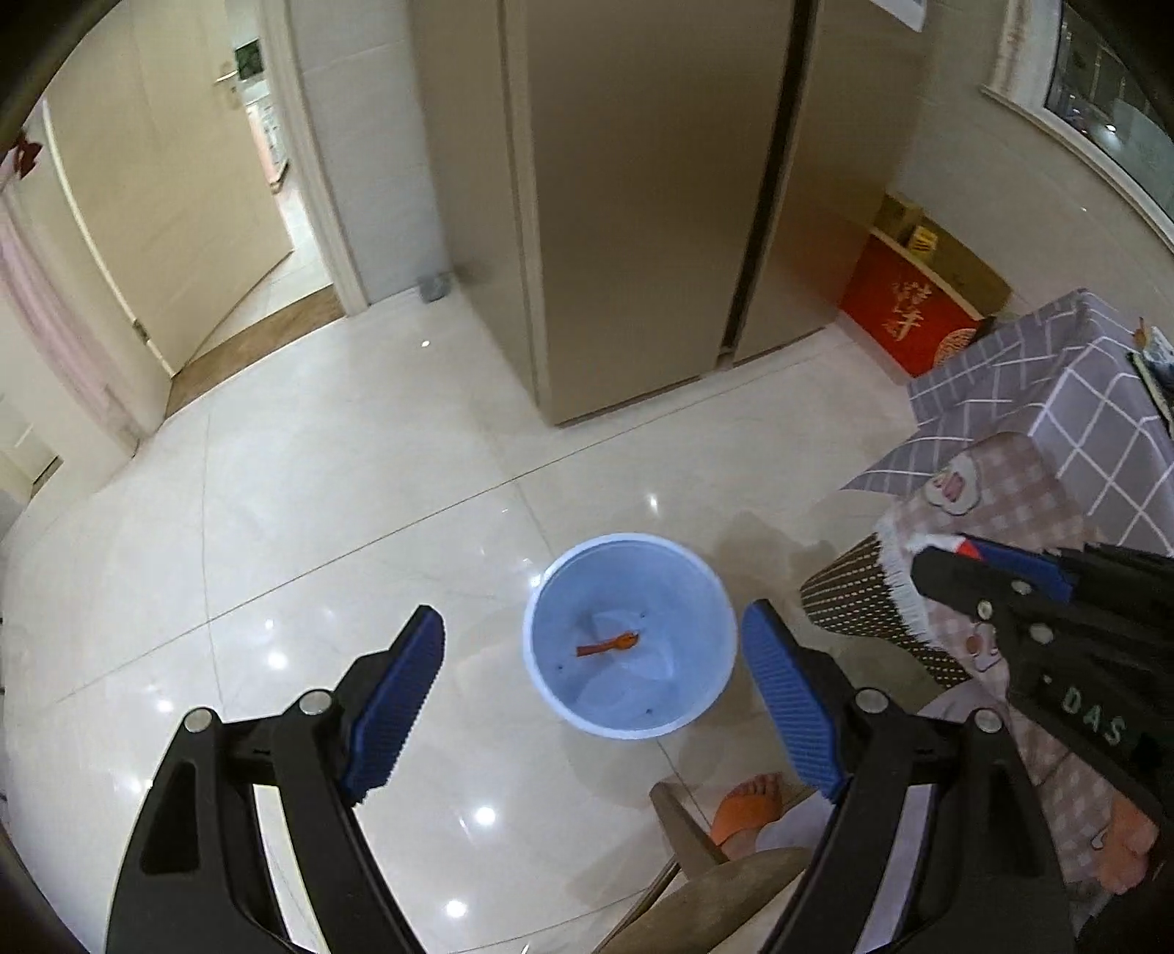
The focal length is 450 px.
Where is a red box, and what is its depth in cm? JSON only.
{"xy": [910, 323], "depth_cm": 100.3}
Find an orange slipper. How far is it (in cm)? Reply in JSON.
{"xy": [749, 808], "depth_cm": 52.4}
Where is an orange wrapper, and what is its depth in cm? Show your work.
Position in the image: (610, 644)
Opposite edges: (577, 655), (639, 637)
Span in the image = sqrt((639 - 577)^2 + (655 - 637)^2) = 65 px
Physical span ≈ 10.3 cm
Distance = focal length * physical span / span in the image = 450 * 10.3 / 65 = 71.3 cm
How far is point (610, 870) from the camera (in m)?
0.533
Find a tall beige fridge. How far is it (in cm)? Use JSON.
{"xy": [646, 191], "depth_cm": 54.9}
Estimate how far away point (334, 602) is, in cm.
75.0
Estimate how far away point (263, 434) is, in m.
0.949
